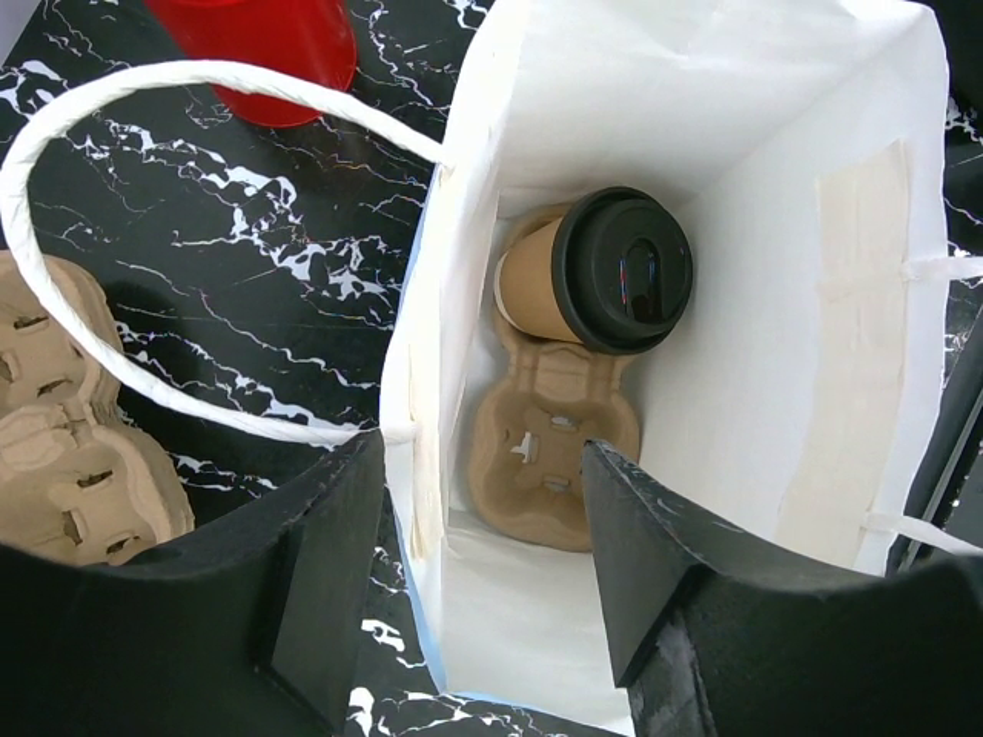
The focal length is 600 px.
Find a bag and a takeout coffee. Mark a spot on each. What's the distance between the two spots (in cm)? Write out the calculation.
Bag: at (779, 122), depth: about 23.3 cm
Takeout coffee: at (599, 280), depth: about 29.6 cm
Difference in the image plane: about 7.9 cm
Depth difference = 29.6 - 23.3 = 6.3 cm
Straight-line distance = sqrt(difference in the image plane^2 + depth difference^2) = sqrt(7.9^2 + 6.3^2) = 10.1 cm
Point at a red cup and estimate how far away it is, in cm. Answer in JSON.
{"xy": [301, 39], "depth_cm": 34.4}
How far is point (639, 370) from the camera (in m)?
0.379
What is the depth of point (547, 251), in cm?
31.5
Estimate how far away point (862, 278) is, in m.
0.190
